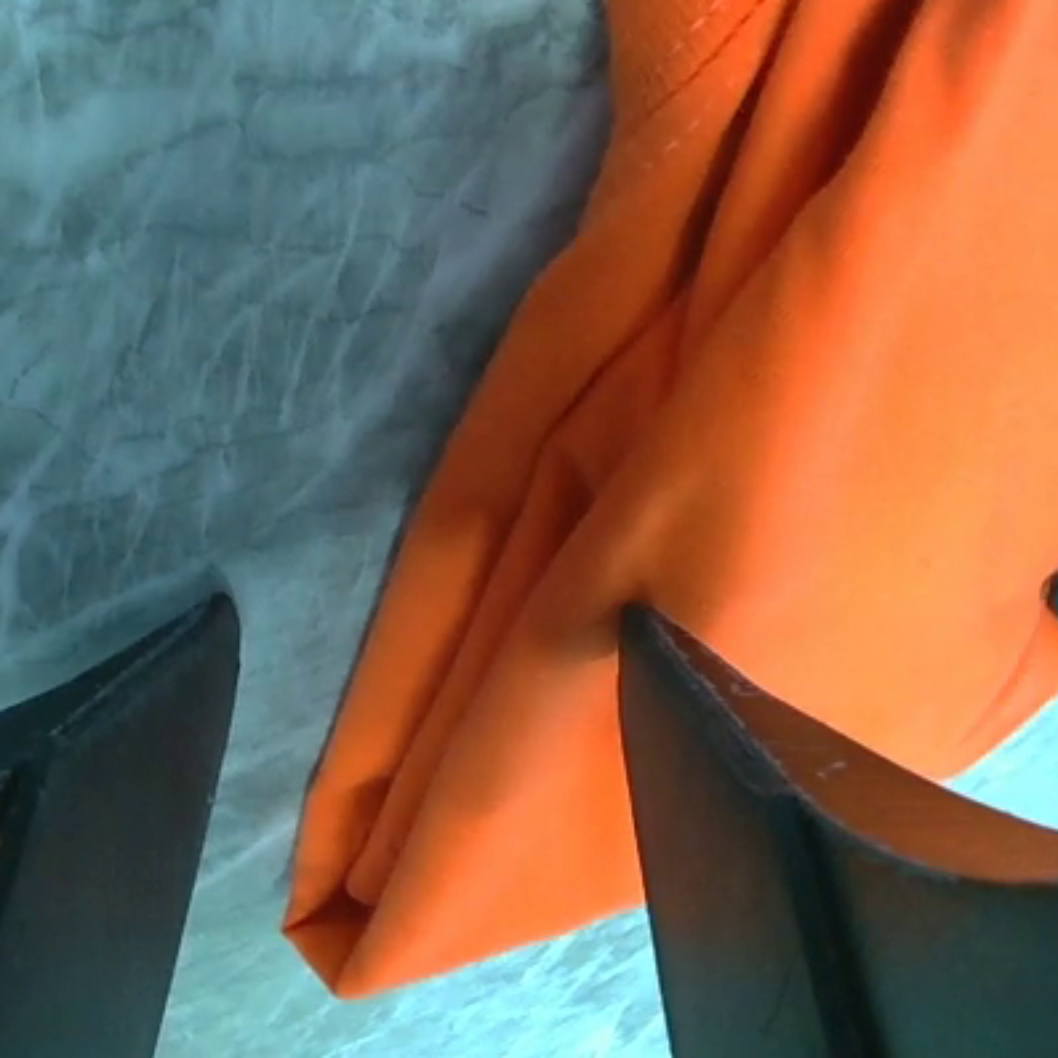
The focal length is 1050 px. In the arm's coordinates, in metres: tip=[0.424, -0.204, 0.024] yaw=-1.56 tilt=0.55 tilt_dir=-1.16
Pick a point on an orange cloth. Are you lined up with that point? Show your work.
Orange cloth: at (880, 139)
Where the gripper would land: (386, 579)
Gap right in the image ≈ 0.059 m
Gap up in the image ≈ 0.062 m
Image right, in the arm's axes = (cos(yaw), sin(yaw)) = (cos(-1.56), sin(-1.56)) = (0.011, -1.000)
Image up, in the arm's axes = (-sin(yaw), cos(yaw)) = (1.000, 0.011)
Move = gap right × image right + gap up × image up = 0.059 × (0.011, -1.000) + 0.062 × (1.000, 0.011) = (0.063, -0.058) m
New position = tip + move = (0.424, -0.204) + (0.063, -0.058) = (0.487, -0.262) m
Distance to move = √(0.063² + (-0.058)²) = 0.086 m
Lined up (within 0.02 m)? 0.086 ≥ 0.02, so no
